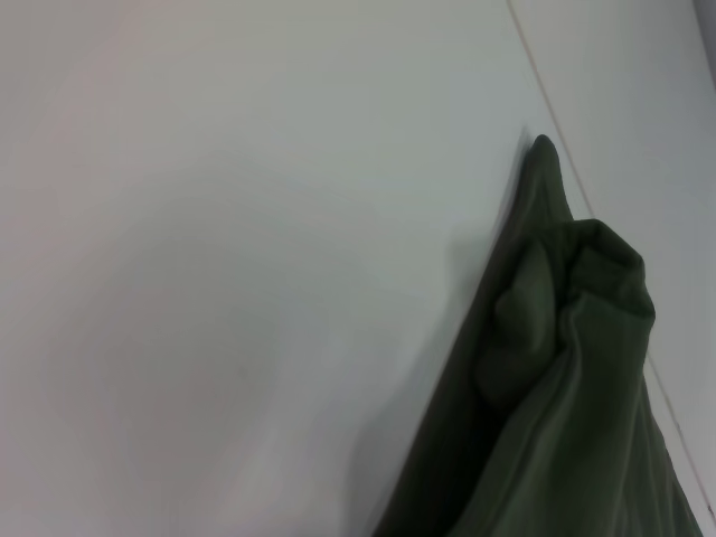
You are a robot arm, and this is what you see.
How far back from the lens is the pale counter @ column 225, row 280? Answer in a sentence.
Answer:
The z-distance from the camera to the pale counter @ column 225, row 280 is 0.163 meters.
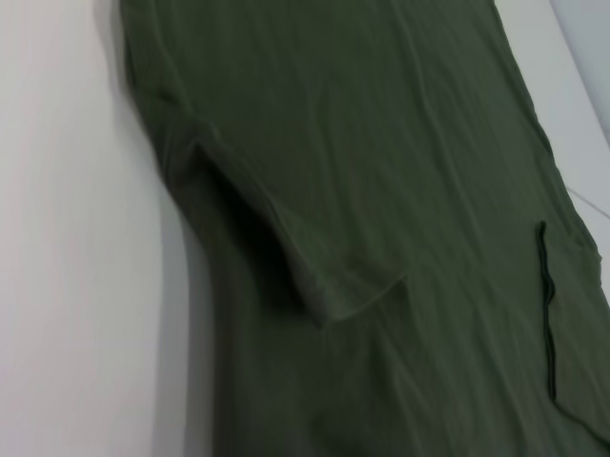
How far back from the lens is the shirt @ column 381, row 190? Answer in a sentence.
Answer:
The z-distance from the camera to the shirt @ column 381, row 190 is 0.332 meters.
